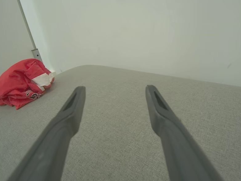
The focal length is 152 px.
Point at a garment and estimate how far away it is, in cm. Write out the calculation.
Position in the image: (17, 85)
Endpoints: (7, 70), (32, 100)
Size in pixels = √((32 - 7)² + (100 - 70)²) = 39 px
Real size ≈ 10.3 cm
Distance from the camera = focal length · real size / size in pixels = 152 · 10.3 / 39 = 40.1 cm
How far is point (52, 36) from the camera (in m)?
1.037
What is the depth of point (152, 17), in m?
0.574
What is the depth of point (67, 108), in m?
0.090
